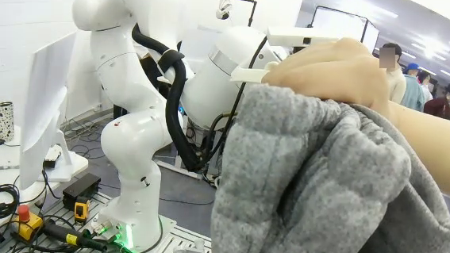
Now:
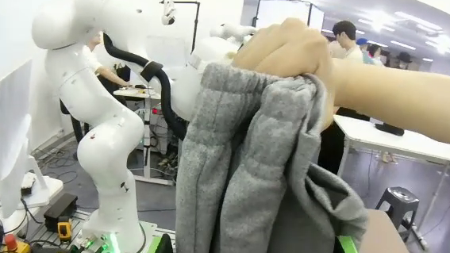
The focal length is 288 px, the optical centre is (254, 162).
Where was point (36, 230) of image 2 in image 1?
[53, 205]
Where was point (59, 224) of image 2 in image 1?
[77, 204]
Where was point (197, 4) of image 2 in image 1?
[253, 2]
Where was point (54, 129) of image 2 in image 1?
[92, 103]
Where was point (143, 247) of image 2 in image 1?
[157, 244]
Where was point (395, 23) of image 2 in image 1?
[448, 52]
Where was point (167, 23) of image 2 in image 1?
[221, 17]
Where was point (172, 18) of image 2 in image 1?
[227, 13]
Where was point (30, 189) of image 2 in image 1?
[54, 162]
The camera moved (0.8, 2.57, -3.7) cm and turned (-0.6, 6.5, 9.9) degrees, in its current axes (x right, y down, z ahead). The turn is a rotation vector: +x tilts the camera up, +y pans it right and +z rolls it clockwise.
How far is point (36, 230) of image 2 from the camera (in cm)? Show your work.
Same point in image 1: (53, 205)
Lens distortion: too large to triangulate
Depth ≈ 71.6 cm
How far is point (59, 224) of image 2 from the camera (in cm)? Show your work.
Same point in image 1: (77, 204)
Lens distortion: too large to triangulate
Depth ≈ 70.5 cm
